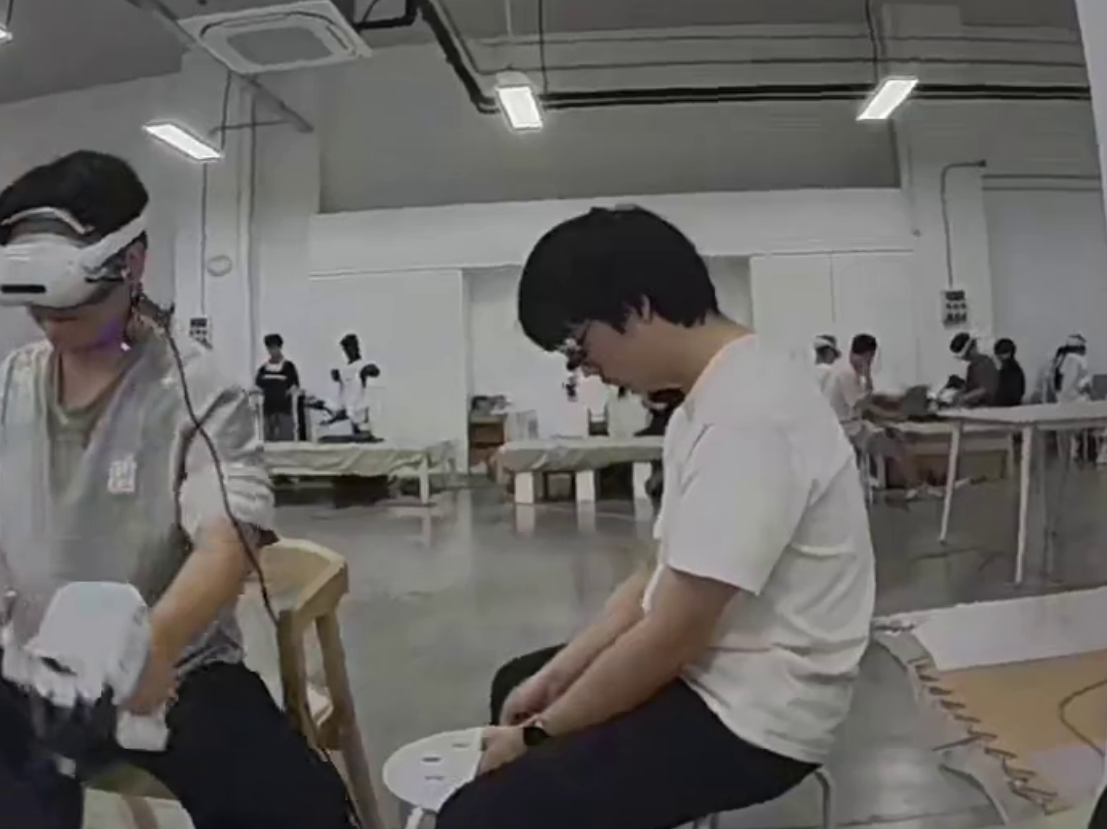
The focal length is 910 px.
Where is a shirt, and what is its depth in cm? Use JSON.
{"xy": [762, 495], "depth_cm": 102.6}
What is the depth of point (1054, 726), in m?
2.068
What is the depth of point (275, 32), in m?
5.539
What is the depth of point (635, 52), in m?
9.171
